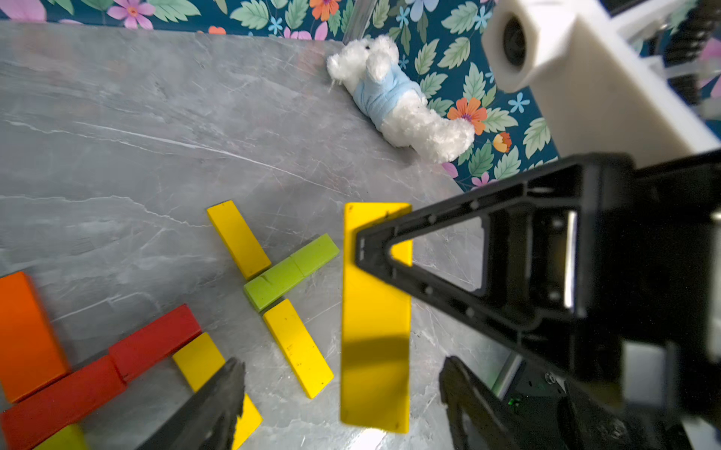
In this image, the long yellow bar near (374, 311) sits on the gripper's right.
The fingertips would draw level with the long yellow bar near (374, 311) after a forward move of 2 cm.
